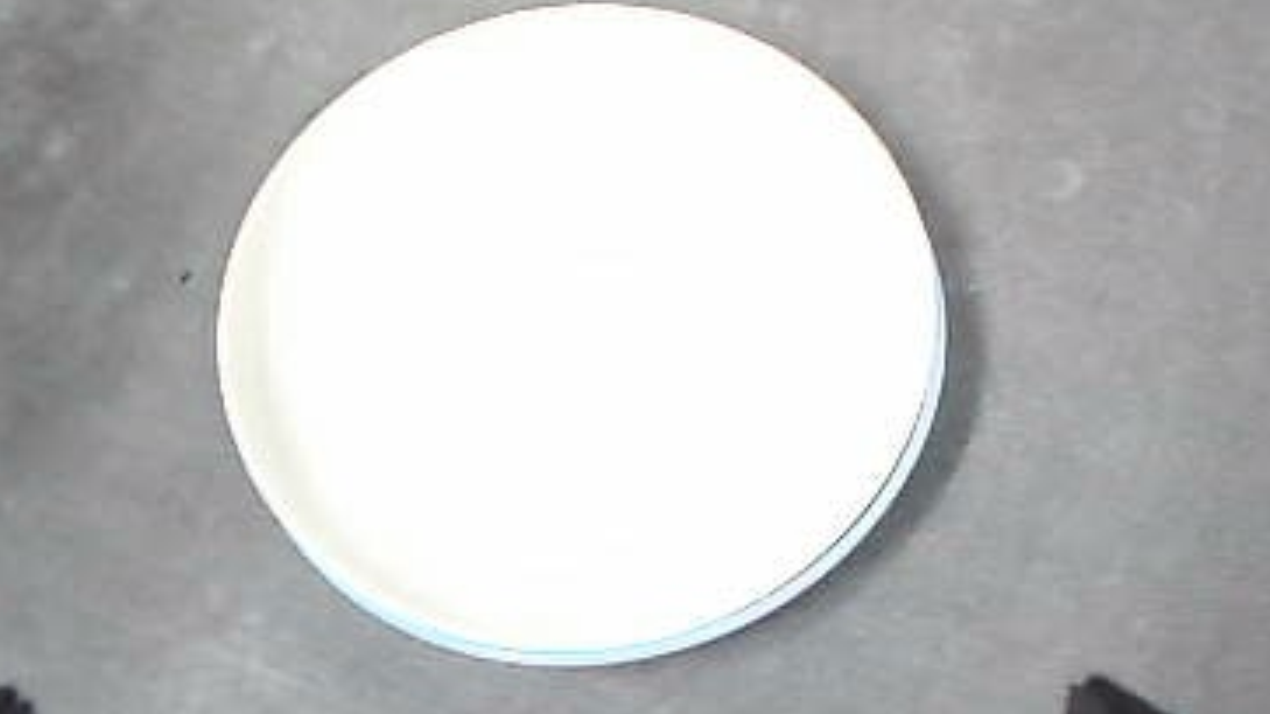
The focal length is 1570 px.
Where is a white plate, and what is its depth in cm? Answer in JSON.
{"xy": [579, 306], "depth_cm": 47.2}
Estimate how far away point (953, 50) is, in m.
0.503
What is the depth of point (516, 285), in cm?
47.8
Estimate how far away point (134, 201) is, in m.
0.523
